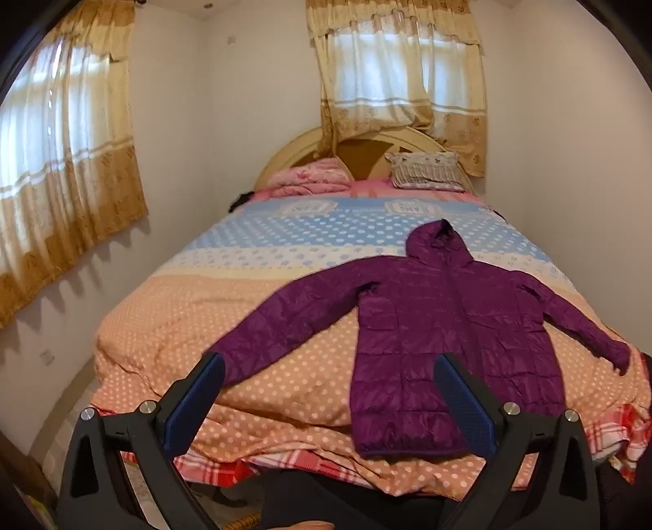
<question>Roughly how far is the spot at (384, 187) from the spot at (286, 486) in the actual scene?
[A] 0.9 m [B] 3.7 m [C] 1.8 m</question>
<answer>[C]</answer>
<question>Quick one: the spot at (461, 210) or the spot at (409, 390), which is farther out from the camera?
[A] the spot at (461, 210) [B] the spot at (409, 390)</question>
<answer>[A]</answer>
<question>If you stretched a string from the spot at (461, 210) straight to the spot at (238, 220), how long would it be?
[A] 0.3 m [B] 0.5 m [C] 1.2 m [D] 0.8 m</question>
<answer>[C]</answer>
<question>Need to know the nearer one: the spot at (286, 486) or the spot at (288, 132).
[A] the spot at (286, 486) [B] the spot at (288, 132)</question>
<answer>[A]</answer>
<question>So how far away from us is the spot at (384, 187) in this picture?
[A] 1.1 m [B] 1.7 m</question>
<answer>[B]</answer>
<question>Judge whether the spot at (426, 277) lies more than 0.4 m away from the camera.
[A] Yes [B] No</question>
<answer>[A]</answer>
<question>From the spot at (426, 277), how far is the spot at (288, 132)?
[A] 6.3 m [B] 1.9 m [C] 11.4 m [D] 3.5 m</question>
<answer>[B]</answer>
